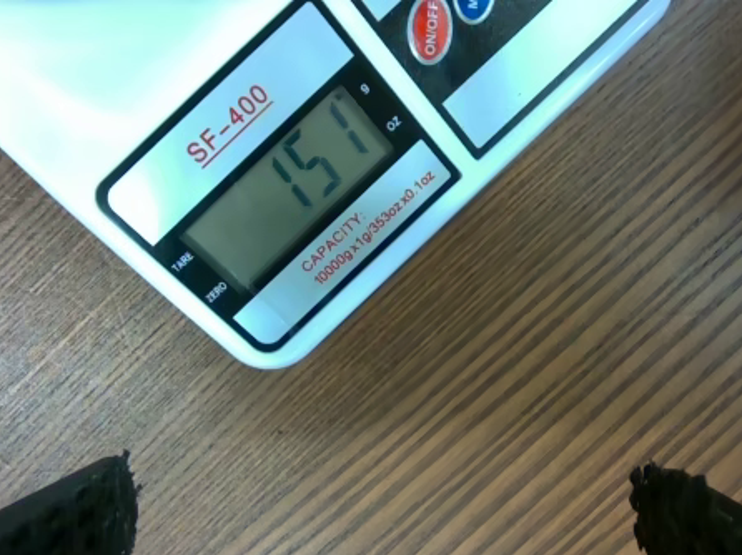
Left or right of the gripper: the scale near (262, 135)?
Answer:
left
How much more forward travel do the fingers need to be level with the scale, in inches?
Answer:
around 2.3 inches
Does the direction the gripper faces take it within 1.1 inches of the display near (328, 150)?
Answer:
no
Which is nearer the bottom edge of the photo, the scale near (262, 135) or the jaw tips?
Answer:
the jaw tips
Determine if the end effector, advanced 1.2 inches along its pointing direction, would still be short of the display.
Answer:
yes
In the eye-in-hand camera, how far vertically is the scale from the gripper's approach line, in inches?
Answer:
2.0 inches up
